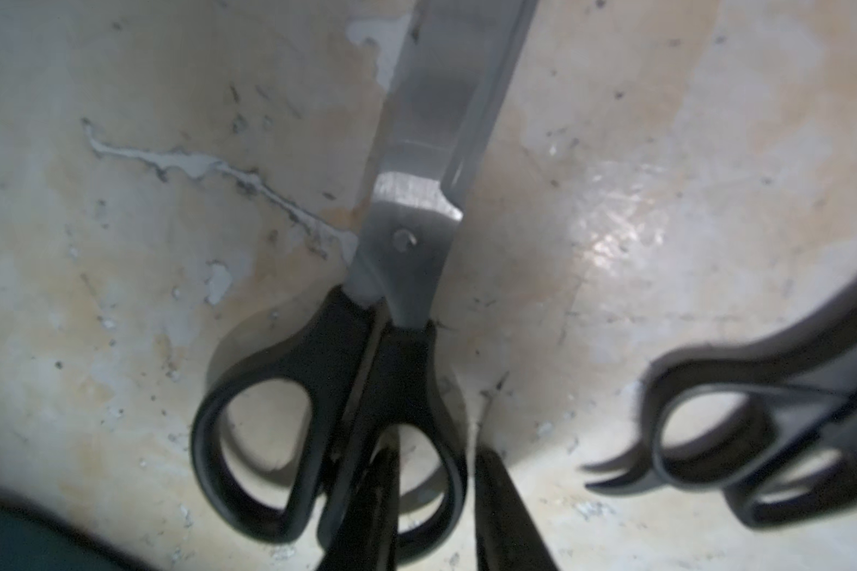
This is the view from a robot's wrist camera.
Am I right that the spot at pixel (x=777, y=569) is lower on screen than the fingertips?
yes

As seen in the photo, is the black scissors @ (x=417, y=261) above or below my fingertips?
above

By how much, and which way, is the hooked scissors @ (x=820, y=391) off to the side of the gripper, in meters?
0.075 to the right

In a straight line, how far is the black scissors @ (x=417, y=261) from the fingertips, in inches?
2.2

